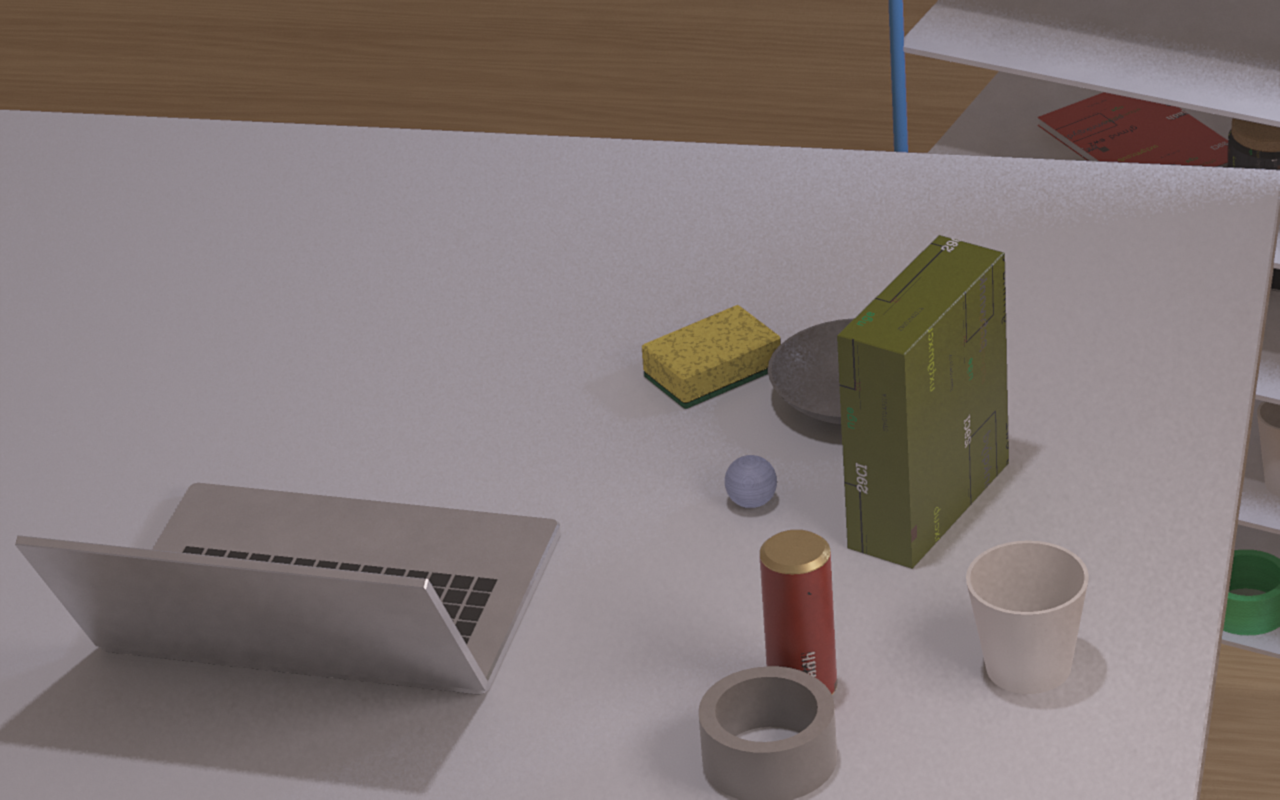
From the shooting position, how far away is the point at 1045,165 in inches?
143.33

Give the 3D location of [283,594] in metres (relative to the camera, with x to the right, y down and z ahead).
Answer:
(-0.263, 0.143, 2.946)

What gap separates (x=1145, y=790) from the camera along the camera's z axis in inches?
114.78

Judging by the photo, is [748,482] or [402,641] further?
[748,482]

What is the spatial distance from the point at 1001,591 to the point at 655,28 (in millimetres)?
2686

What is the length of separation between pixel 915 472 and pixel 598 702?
0.309 meters

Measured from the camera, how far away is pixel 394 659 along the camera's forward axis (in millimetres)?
3028

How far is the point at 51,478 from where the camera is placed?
10.952ft

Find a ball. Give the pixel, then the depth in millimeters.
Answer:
(750, 481), 3208 millimeters

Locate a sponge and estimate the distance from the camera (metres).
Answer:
(709, 356), 3.362 metres

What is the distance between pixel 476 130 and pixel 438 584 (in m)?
2.330

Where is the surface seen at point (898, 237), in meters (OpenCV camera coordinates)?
(0.230, -0.145, 3.557)

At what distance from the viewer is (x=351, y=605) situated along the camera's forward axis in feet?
9.644

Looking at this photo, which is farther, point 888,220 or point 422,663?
point 888,220

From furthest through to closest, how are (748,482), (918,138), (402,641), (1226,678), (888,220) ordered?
(918,138) → (1226,678) → (888,220) → (748,482) → (402,641)

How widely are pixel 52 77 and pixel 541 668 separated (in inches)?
107.86

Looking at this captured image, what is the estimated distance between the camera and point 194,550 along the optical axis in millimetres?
3218

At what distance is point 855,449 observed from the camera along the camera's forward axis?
10.231ft

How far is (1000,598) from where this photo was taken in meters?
3.043
